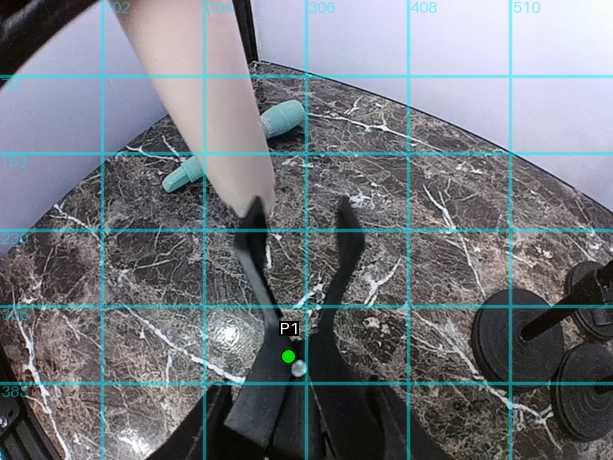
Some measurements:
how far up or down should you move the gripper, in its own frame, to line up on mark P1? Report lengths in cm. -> up by 2.2
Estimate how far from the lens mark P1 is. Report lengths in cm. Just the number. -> 8.2
